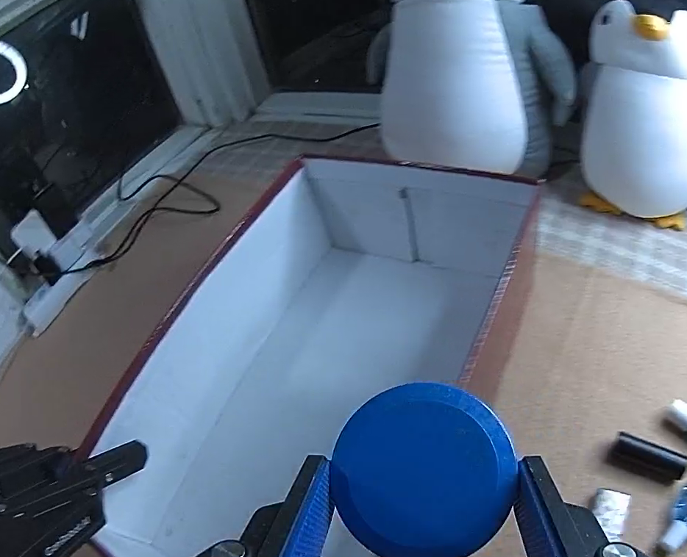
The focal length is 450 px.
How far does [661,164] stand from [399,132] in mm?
248

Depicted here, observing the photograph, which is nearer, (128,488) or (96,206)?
(128,488)

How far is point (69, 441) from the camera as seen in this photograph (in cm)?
35.4

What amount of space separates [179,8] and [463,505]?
2.363ft

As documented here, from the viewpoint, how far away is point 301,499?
93 millimetres

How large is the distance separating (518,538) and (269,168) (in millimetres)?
499

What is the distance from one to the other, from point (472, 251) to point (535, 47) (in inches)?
7.73

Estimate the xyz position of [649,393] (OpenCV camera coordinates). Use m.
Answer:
(0.208, 0.074, 0.251)

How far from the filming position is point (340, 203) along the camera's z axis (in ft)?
1.241

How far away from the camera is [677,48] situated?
0.819 ft

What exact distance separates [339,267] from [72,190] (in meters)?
0.455

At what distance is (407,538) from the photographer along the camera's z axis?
9.8 centimetres

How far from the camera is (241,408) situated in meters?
0.328

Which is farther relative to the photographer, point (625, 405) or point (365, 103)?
point (365, 103)

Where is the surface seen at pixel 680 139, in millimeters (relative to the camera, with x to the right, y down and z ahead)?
(269, -129, 289)

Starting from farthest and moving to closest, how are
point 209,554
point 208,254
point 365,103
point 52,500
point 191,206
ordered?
point 365,103 > point 191,206 > point 208,254 > point 52,500 > point 209,554

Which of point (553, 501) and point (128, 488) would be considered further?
point (128, 488)

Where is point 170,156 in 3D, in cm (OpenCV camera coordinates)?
(-27.8, -19.9, 66.9)

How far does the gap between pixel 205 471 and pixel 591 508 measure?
0.864ft

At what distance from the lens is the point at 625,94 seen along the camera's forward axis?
299 millimetres

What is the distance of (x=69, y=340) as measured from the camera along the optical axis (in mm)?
451

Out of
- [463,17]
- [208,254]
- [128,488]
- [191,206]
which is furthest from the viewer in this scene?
[191,206]

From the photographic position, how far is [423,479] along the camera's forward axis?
102mm
